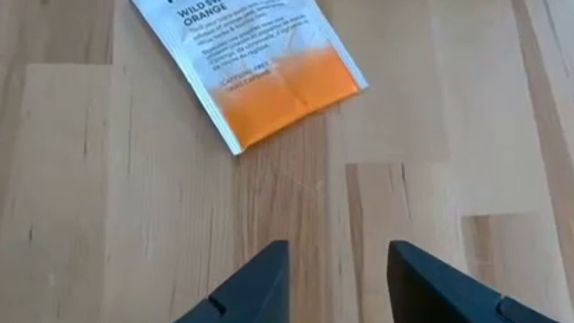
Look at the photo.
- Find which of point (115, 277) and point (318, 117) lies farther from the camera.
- Point (318, 117) sits farther back.
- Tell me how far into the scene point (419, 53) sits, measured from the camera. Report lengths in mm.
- 196 millimeters from the camera.
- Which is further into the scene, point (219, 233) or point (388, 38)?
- That's point (388, 38).
